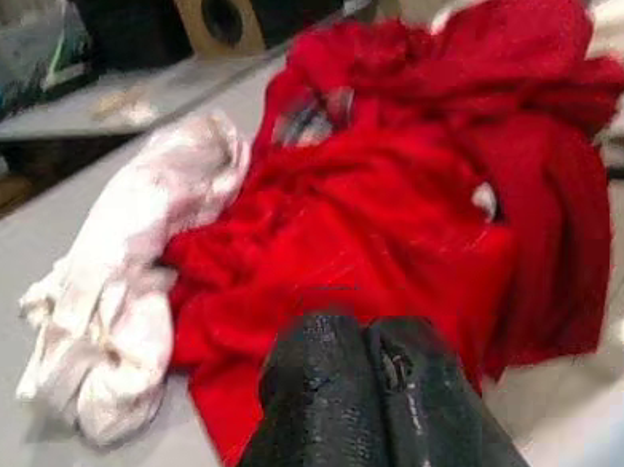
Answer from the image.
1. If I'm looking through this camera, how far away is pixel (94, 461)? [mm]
395 millimeters
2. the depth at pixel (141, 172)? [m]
0.595 meters
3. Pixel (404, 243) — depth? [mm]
433 millimeters
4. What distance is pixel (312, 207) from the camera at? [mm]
495 millimeters
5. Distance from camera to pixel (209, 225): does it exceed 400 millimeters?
yes
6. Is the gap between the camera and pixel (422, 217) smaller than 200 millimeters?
no
